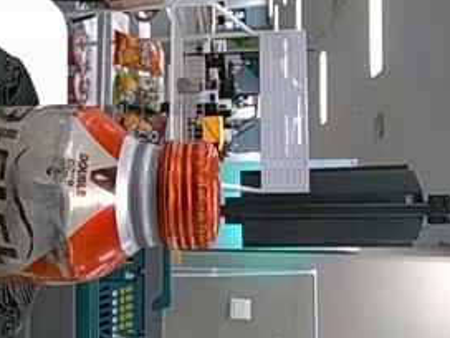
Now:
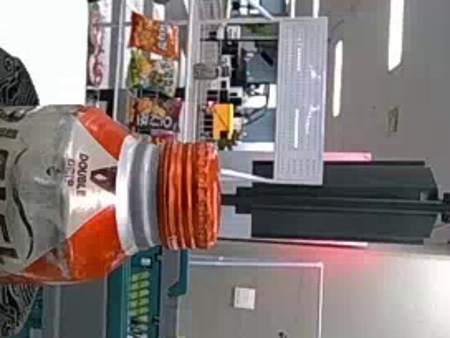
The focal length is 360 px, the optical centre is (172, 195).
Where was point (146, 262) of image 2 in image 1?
[129, 276]
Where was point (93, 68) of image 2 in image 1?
[79, 86]
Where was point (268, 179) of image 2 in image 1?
[256, 189]
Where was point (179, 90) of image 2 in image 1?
[164, 104]
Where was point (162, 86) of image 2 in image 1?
[148, 102]
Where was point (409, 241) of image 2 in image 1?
[398, 244]
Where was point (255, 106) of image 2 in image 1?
[244, 117]
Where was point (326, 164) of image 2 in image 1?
[313, 171]
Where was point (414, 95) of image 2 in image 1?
[397, 100]
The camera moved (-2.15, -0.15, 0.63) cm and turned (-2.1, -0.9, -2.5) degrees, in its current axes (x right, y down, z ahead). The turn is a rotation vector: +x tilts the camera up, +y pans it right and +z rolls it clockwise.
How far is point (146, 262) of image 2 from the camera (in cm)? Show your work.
Same point in image 1: (129, 276)
Lens distortion: small
With the camera's turn undone = (129, 276) rotated by (2.1, 0.9, 2.5) degrees = (132, 260)
Parallax in x = 132 - 146 = -14 px
Pixels from centre = 132 - 172 = -40 px
Depth = (focal length × move right - pixels from centre × move ahead) / parallax = (360 × (-2.15) - (-40) × 0.63) / (-14) = (-774 - (-25.2)) / (-14) = -748.8 / (-14) = 53.5 cm
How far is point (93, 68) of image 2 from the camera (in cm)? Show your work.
Same point in image 1: (79, 86)
Lens distortion: small
With the camera's turn undone = (79, 86) rotated by (2.1, 0.9, 2.5) degrees = (89, 68)
Parallax in x = 89 - 93 = -4 px, too small to triangulate
Depth by eye ≈ 159.7 cm
